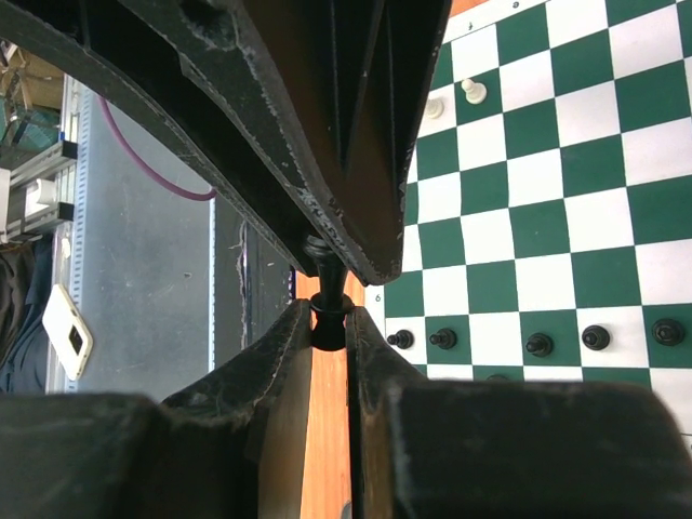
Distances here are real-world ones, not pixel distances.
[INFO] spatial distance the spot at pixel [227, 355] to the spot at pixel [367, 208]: 435 millimetres
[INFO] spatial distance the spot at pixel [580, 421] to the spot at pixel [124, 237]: 726 millimetres
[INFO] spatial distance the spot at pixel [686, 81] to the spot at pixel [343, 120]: 284 millimetres
